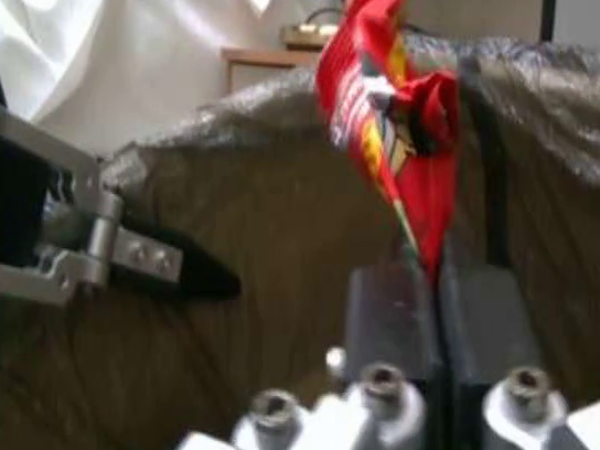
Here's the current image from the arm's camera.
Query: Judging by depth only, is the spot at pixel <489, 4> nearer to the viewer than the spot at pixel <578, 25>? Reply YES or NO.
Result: NO
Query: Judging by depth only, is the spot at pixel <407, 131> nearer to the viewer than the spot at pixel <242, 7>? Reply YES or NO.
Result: YES
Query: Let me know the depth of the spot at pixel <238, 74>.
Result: The spot at pixel <238, 74> sits about 31.9 inches away.
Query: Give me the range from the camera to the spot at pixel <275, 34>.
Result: Roughly 34.4 inches from the viewpoint.
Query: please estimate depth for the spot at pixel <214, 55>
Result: Looks like 32.5 inches.
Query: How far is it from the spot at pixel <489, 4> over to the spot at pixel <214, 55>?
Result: I get 16.5 inches.
